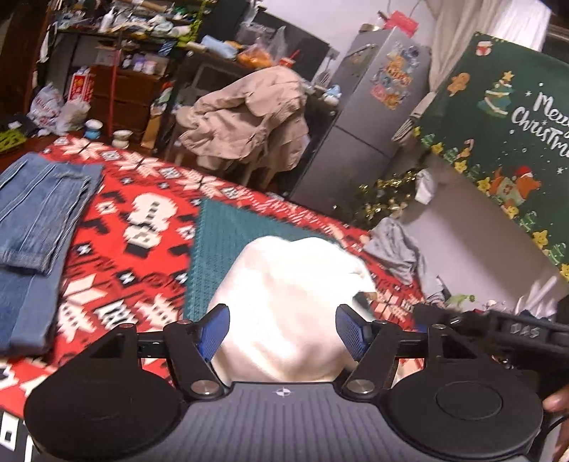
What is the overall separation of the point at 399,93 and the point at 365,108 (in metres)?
0.267

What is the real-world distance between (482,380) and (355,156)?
1753 millimetres

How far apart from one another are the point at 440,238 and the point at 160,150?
1.768 meters

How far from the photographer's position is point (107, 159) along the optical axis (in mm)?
394

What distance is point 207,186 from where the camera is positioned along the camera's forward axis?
48.8 cm

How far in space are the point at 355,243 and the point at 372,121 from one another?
123.2cm

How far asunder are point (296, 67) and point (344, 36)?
1.636 ft

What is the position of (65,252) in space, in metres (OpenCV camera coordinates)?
(-0.229, 0.005, 0.208)

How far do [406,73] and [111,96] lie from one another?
5.994ft

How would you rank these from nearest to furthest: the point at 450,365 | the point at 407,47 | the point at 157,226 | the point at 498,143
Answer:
the point at 450,365 → the point at 157,226 → the point at 498,143 → the point at 407,47

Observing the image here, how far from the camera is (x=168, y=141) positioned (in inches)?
58.37

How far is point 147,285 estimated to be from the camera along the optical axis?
10.33 inches

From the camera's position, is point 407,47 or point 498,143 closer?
point 498,143

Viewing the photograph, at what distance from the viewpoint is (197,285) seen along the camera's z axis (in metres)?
0.298

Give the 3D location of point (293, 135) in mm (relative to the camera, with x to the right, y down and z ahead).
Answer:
(43, -478, 1056)

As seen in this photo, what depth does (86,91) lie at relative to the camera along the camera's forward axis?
1.196 meters

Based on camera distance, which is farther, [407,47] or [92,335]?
[407,47]

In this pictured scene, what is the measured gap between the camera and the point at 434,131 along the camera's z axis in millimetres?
1181

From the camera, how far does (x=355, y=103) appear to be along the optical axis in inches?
54.70

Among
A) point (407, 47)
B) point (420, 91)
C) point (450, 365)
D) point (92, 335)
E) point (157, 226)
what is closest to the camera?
point (450, 365)

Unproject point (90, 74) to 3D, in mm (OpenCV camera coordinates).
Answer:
(-1328, -1196, 1139)

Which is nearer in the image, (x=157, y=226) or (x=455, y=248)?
(x=157, y=226)

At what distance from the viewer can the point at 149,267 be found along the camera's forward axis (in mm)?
283
